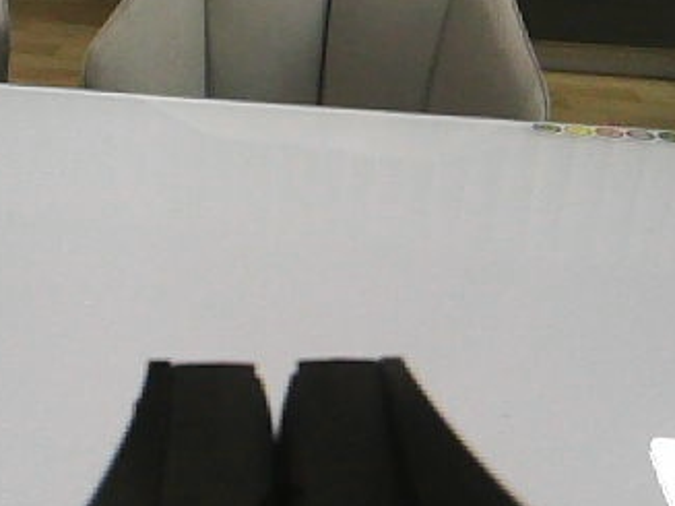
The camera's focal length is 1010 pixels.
Out of point x=490, y=364 and point x=360, y=44, closest to the camera is point x=490, y=364.
By my estimate, point x=193, y=453 is 95 millimetres from the camera.
Between point x=597, y=250 and point x=151, y=323, the object deeper in the scene is point x=597, y=250.
In camera coordinates, point x=333, y=486 has a depth of 94 millimetres.
